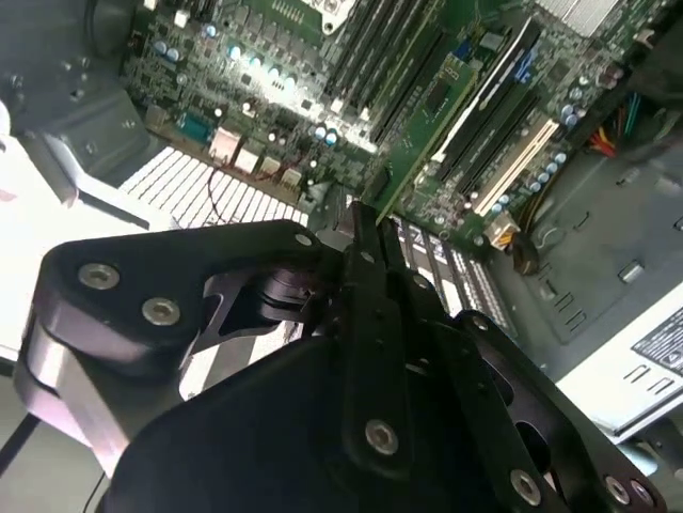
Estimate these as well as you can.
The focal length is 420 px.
<question>Give the depth of the surface at (342, 86) relative to the camera. Reply in plain English.</question>
<answer>Its depth is about 0.300 meters.</answer>
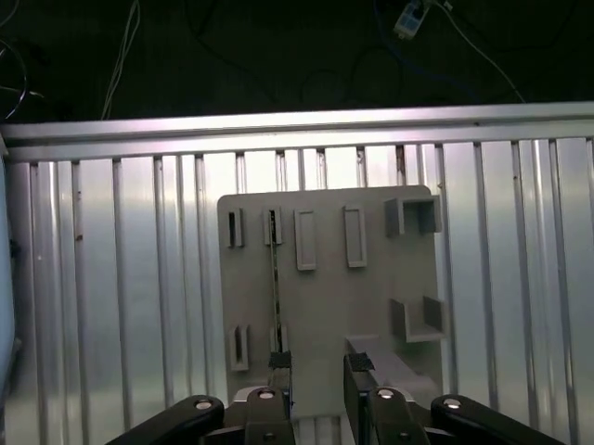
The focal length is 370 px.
<question>Give the depth of the gray holder plate located at (371, 279) relative to the camera. Reply in plain English.</question>
<answer>Its depth is about 0.352 meters.</answer>
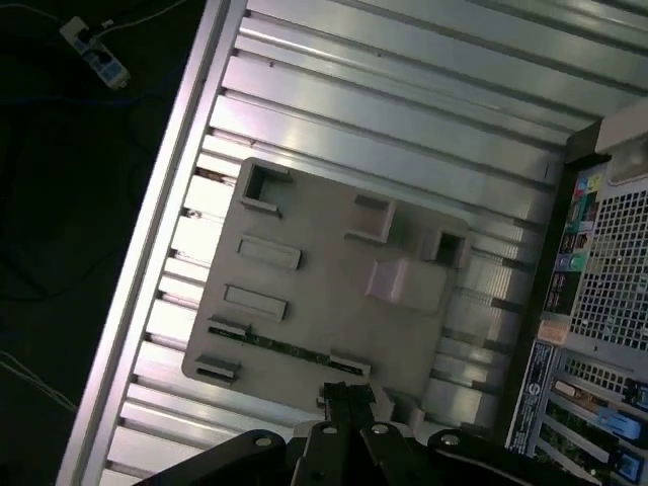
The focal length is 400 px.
<question>Give the depth of the thin dark green strip located at (278, 347) relative to the camera. Reply in plain English.</question>
<answer>Its depth is about 0.355 meters.</answer>
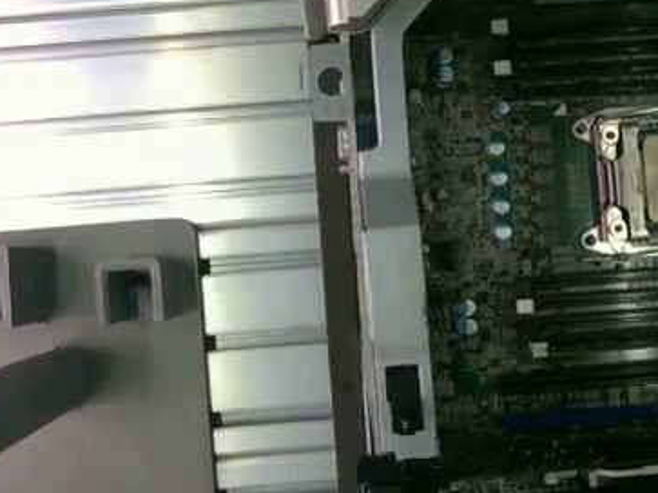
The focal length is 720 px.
<question>Give the depth of the grey fixture plate located at (140, 386) relative to the camera. Reply in plain English.</question>
<answer>Its depth is about 0.371 meters.</answer>
